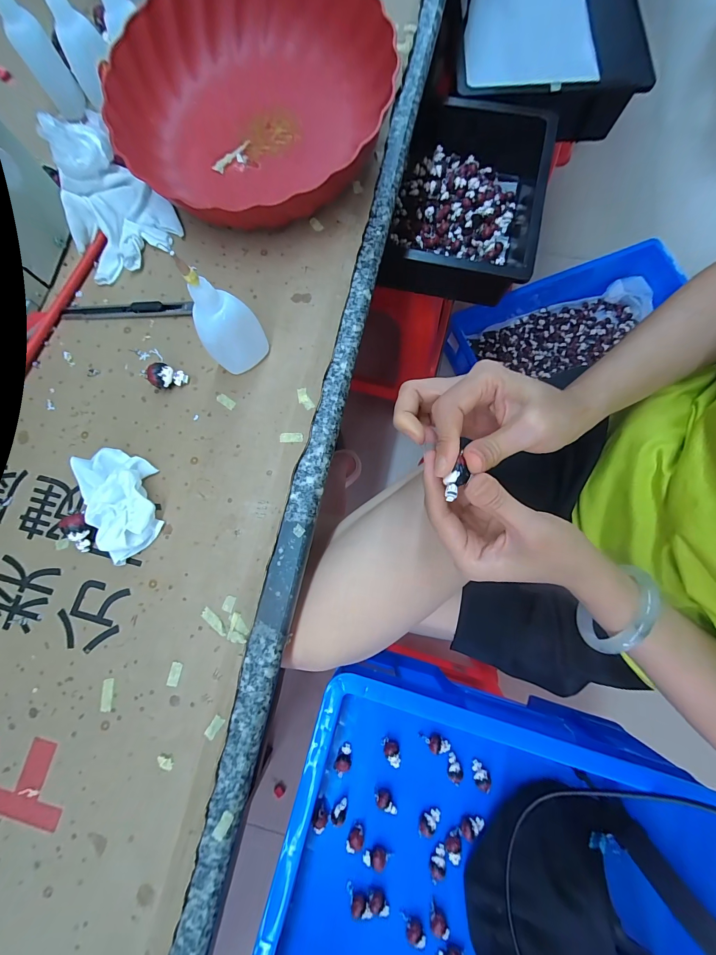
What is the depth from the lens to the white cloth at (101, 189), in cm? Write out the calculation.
Edges: (48, 114), (131, 272)
Physical span across the view ≈ 15.6 cm
Apparent span = √((131 − 48)² + (272 − 114)²) = 178 px
Focal length ≈ 340 px
Depth = focal length × physical span ÷ apparent span = 340 × 15.6 ÷ 178 = 29.8 cm
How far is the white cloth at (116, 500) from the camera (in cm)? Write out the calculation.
Edges: (102, 448), (132, 557)
Physical span across the view ≈ 8.6 cm
Apparent span = √((132 − 102)² + (557 − 448)²) = 113 px
Depth = focal length × physical span ÷ apparent span = 340 × 8.6 ÷ 113 = 25.9 cm
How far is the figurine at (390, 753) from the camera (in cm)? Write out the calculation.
Edges: (390, 737), (393, 768)
Physical span across the view ≈ 4.0 cm
Apparent span = √((393 − 390)² + (768 − 737)²) = 31 px
Depth = focal length × physical span ÷ apparent span = 340 × 4.0 ÷ 31 = 43.9 cm
